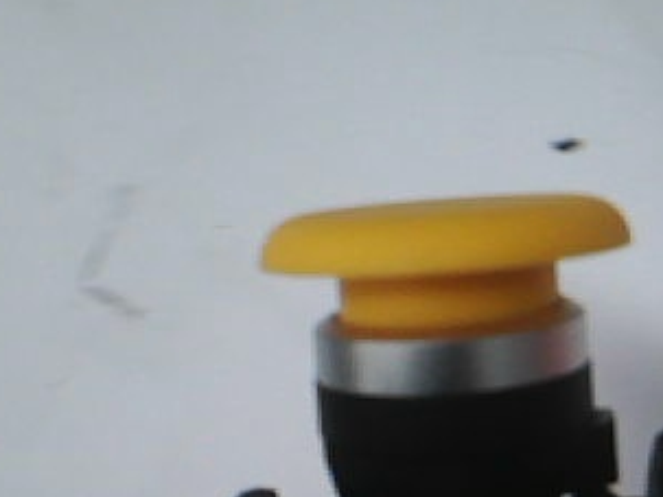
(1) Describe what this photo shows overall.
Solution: A yellow mushroom-shaped push button with a silver metal collar and a black base is seen from the side. Behind it is a plain, pale surface with a few faint grey marks and a small dark spot. The image is somewhat blurry.
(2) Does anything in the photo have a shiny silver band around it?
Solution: Yes, there is a shiny silver band in view.
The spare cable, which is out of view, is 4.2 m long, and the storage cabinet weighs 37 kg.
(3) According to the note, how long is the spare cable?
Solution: 4.2 m
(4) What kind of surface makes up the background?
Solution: A plain, whitish surface with faint marks
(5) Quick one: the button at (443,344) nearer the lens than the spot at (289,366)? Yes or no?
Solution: yes
